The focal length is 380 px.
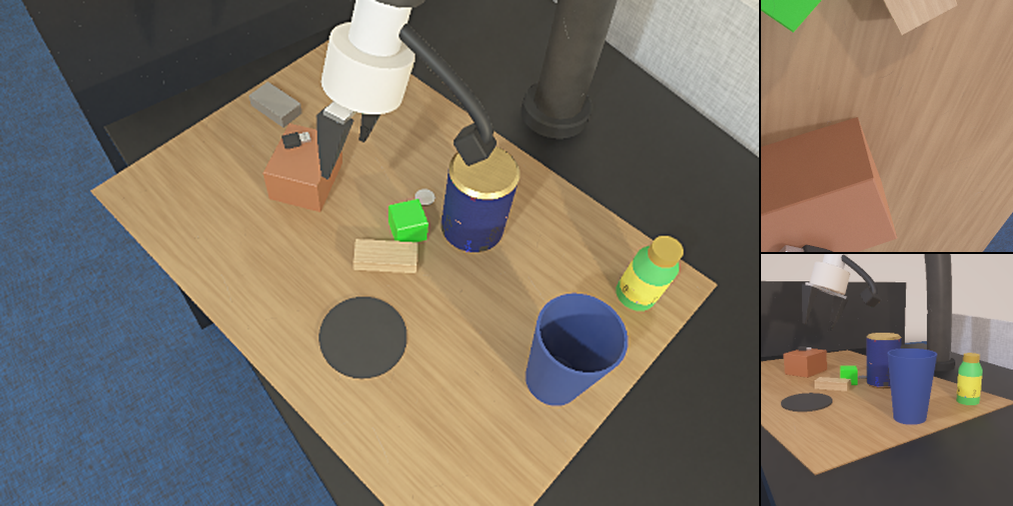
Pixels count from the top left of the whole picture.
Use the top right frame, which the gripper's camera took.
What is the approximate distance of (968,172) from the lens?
0.999 feet

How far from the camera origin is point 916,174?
0.291 meters

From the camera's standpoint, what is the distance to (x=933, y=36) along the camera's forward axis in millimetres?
213

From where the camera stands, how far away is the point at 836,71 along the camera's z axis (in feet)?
0.704

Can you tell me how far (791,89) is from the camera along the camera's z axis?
216mm

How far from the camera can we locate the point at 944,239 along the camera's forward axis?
1.210 feet

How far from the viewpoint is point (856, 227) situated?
22.8cm
